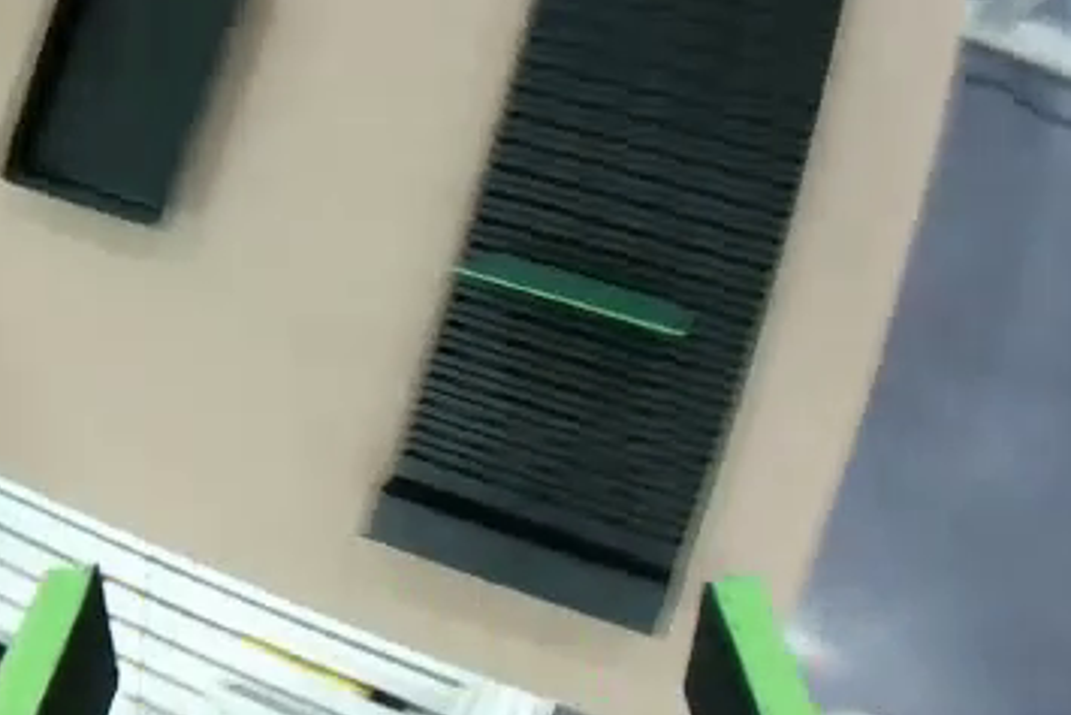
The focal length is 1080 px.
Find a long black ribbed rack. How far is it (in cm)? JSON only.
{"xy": [665, 101], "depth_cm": 59.2}
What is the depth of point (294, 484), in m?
0.662
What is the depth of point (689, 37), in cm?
59.0
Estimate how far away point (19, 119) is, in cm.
69.9
